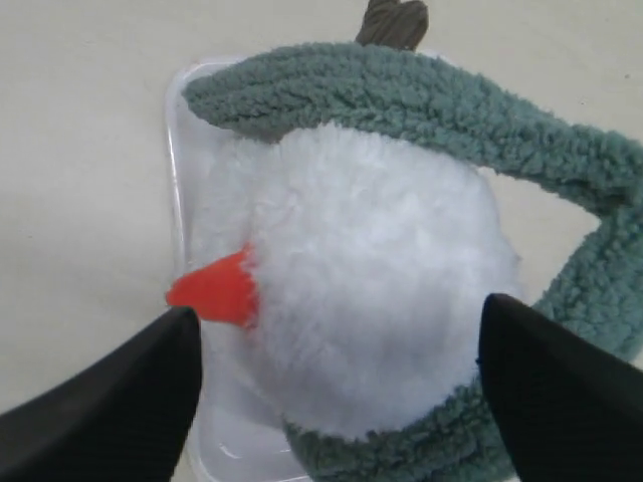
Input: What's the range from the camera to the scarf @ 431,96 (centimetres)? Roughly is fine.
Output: approx. 14 centimetres
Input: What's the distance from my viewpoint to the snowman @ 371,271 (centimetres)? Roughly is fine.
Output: approx. 13 centimetres
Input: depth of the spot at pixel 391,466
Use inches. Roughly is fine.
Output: approx. 6 inches
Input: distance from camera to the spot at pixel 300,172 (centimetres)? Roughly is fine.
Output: approx. 14 centimetres
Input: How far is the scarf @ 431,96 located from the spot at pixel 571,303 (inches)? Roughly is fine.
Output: approx. 3 inches
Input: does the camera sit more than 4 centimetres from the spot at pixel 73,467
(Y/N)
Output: Y
